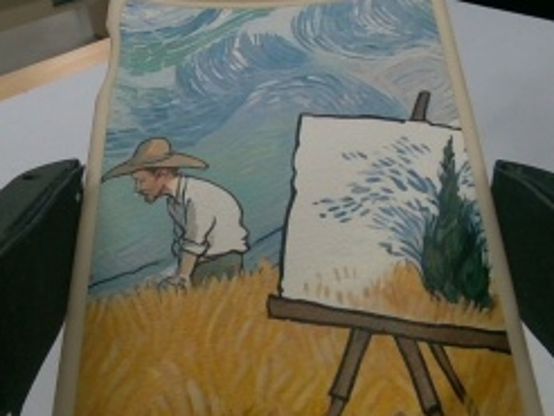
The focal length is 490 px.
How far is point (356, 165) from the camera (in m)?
0.09
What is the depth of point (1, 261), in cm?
6.4
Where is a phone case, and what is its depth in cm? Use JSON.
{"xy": [293, 295], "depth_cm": 7.7}
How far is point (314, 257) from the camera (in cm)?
7.9
